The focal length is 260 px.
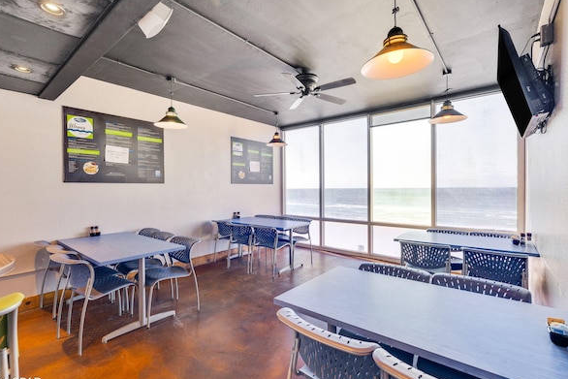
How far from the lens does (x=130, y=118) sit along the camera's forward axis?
3.92 metres

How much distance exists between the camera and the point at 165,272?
2.84 m

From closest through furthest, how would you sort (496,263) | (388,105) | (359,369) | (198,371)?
(359,369)
(198,371)
(496,263)
(388,105)

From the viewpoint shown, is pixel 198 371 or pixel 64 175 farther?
pixel 64 175

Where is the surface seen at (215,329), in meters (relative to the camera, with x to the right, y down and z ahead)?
(-0.70, 1.42, 2.58)

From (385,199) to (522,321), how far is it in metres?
4.01

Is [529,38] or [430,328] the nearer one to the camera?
[430,328]

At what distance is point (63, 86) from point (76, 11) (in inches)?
57.4

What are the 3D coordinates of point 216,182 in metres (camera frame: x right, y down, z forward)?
(-1.35, -0.13, 5.12)

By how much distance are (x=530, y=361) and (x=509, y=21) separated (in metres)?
3.00

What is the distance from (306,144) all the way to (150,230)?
3959 millimetres

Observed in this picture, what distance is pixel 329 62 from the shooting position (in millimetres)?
3301

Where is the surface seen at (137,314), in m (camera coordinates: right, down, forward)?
(-1.65, 1.41, 2.85)

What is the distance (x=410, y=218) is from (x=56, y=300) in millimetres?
5313

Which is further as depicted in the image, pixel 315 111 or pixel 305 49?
pixel 315 111

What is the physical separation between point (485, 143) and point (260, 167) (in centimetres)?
424

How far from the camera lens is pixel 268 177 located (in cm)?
630

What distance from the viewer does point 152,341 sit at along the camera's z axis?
235 cm

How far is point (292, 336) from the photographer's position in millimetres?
2458

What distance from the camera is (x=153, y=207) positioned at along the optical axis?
4.15m

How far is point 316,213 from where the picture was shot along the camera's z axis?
6133 mm

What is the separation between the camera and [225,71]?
11.4ft

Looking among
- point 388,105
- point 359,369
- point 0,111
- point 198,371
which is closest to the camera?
point 359,369
